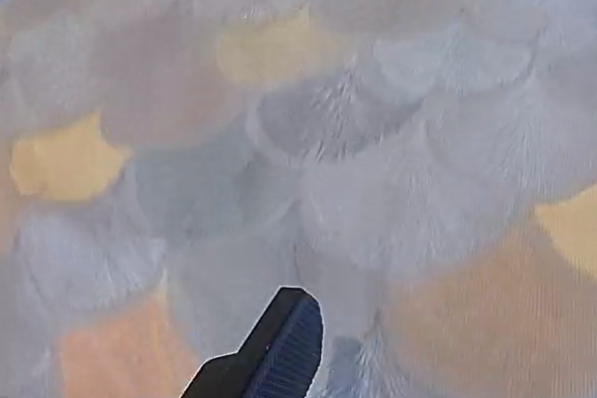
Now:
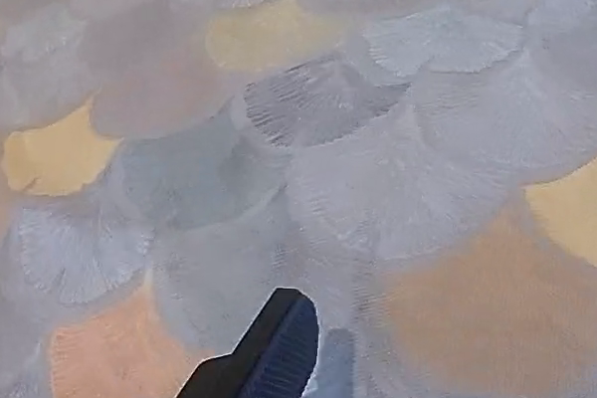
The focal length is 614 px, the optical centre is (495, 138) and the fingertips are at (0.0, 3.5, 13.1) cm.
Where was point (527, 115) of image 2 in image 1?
[535, 135]
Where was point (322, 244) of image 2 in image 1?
[334, 256]
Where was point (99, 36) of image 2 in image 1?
[108, 45]
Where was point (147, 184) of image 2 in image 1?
[161, 194]
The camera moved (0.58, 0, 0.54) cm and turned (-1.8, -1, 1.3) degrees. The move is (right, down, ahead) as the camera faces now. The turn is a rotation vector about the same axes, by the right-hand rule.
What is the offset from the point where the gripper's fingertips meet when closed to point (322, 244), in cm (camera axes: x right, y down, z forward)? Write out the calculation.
Same point in image 1: (334, 256)
Lens distortion: small
With the camera's turn undone = (334, 256) rotated by (1.8, 1, -1.3) degrees = (349, 239)
Disparity in x = 349 - 322 = 27 px
Pixels from centre = 349 - 495 = -146 px
Depth = (focal length * move right - pixels from centre * move ahead) / disparity = (614 * 0.58 - (-146) * 0.54) / 27 = (356.12 - (-78.84)) / 27 = 434.96 / 27 = 16.1 cm
Right of the camera ~ -4.7 cm
Down from the camera ~ 2.9 cm
Offset = (right, down, depth) - fingertips = (-4.7, 2.9, 16.1) - (0.0, 3.5, 13.1) = (-4.7, -0.6, 3.0) cm
Would closing now pinch that exact spot? no
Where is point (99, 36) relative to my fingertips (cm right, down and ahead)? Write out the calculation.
Same point in image 1: (108, 45)
Lens distortion: too large to triangulate
Depth ~ 21.6 cm
Right of the camera ~ -16.6 cm
Down from the camera ~ -4.3 cm
Offset = (right, down, depth) - fingertips = (-16.6, -4.3, 21.6) - (0.0, 3.5, 13.1) = (-16.6, -7.8, 8.5) cm
Would closing now pinch that exact spot? no
